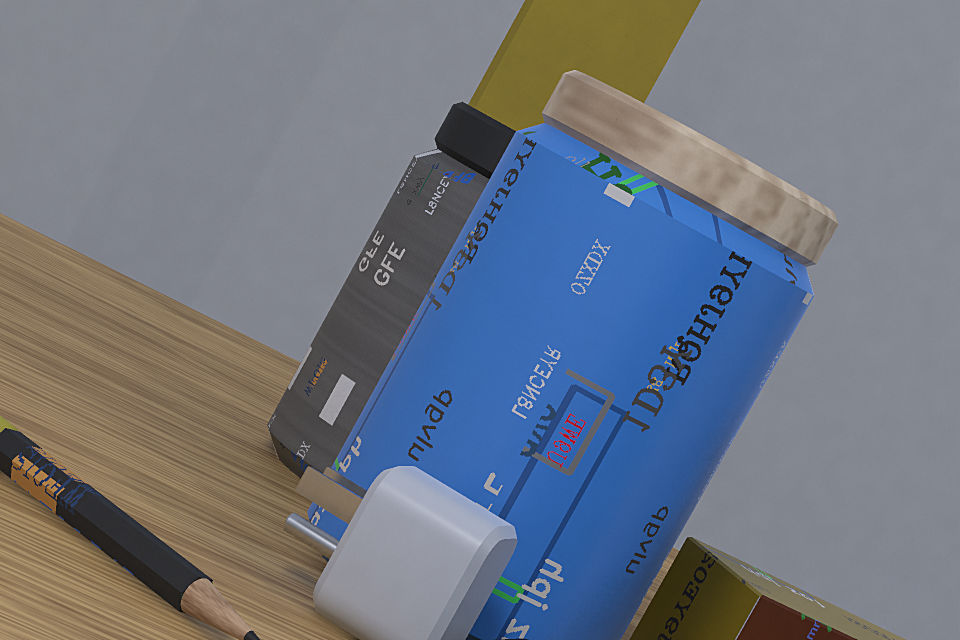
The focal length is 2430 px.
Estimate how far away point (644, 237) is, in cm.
55.8
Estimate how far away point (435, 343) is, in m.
0.578
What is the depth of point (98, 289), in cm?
81.2
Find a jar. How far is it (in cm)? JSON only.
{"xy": [593, 351], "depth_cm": 56.0}
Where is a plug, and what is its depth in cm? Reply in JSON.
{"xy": [402, 554], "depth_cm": 52.2}
